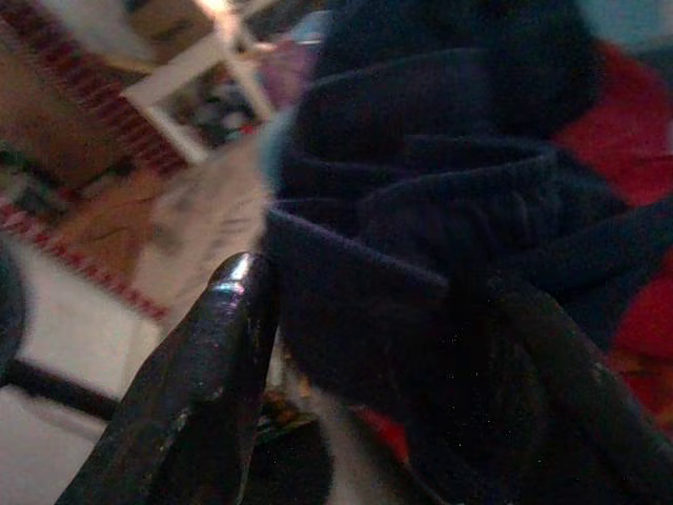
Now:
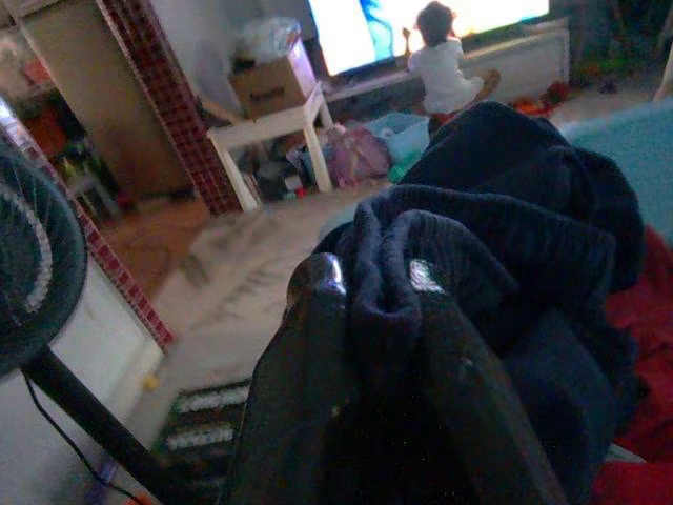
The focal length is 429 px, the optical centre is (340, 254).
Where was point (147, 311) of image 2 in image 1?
[129, 294]
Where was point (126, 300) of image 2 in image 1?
[103, 290]
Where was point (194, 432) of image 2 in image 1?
hidden
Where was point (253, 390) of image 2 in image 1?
on the gripper
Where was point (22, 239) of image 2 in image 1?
out of view
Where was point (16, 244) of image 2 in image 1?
out of view
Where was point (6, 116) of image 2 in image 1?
out of view
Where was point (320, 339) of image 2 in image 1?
on the gripper
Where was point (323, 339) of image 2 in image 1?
on the gripper
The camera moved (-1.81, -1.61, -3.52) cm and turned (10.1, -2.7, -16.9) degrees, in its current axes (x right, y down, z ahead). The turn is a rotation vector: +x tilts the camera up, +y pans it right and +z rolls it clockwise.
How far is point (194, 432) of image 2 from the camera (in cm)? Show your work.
Same point in image 1: hidden, so can't triangulate
Depth by eye: about 86.1 cm
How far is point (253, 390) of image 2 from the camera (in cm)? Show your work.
Same point in image 1: it moves with the camera, so can't triangulate
Depth by eye: about 6.3 cm
